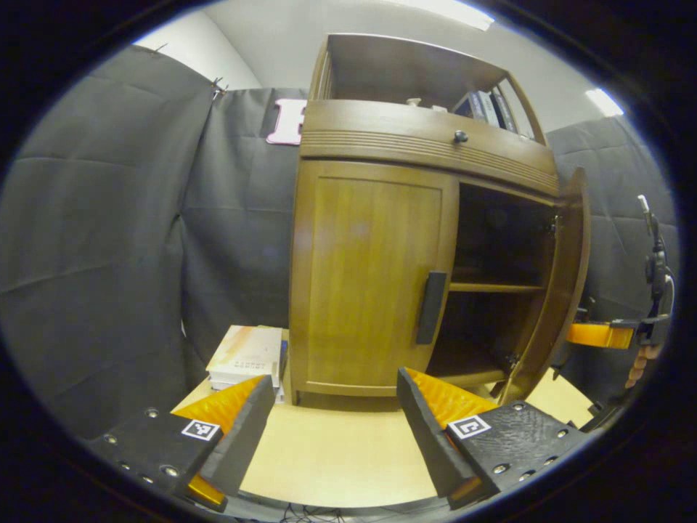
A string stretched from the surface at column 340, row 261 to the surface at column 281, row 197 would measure 0.662 m.
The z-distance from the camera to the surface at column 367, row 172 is 0.371 m.
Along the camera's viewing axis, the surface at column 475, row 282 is 0.442 m out.
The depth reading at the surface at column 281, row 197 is 0.921 m.
